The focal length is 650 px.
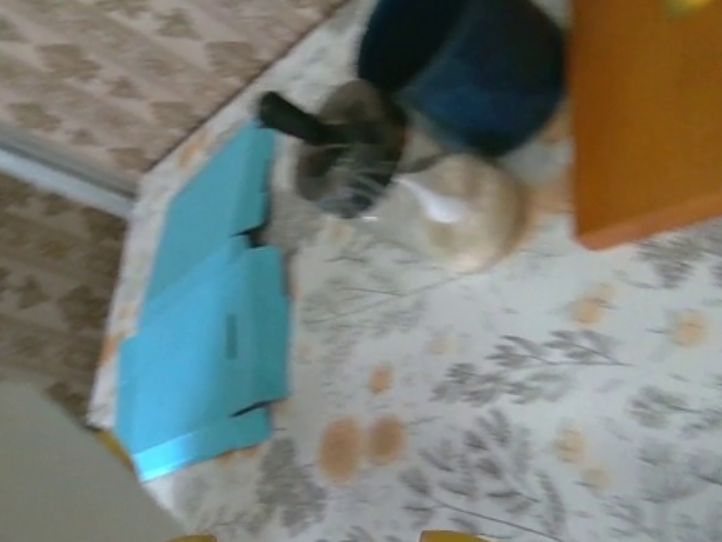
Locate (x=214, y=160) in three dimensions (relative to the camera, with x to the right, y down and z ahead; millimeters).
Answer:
(-157, -116, 692)

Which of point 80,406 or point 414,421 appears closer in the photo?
point 414,421

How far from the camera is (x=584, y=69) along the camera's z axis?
33.3 cm

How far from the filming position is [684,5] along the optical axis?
0.302 m

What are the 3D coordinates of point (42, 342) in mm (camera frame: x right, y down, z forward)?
(-432, 97, 847)

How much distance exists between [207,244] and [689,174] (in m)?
0.429

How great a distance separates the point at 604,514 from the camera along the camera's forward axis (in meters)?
0.269

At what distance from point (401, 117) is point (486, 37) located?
2.27 inches

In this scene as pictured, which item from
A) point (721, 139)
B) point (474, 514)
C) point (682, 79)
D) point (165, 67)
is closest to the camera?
point (721, 139)

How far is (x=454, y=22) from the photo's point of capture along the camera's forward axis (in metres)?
0.366

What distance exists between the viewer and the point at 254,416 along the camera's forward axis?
0.478 meters

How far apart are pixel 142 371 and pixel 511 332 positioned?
0.426 meters

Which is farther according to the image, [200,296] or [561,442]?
[200,296]

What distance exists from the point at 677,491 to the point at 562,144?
7.13 inches

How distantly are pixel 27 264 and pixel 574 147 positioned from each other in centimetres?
77.5

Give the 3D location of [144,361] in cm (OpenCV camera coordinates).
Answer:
(-22.0, 9.1, 64.1)

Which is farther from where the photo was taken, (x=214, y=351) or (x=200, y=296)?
(x=200, y=296)

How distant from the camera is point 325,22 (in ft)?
2.005

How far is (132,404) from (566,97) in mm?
494

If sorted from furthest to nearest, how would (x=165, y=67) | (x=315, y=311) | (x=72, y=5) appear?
1. (x=165, y=67)
2. (x=72, y=5)
3. (x=315, y=311)

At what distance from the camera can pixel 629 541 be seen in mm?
258

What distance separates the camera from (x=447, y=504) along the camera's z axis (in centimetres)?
33.0

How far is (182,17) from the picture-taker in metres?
0.645
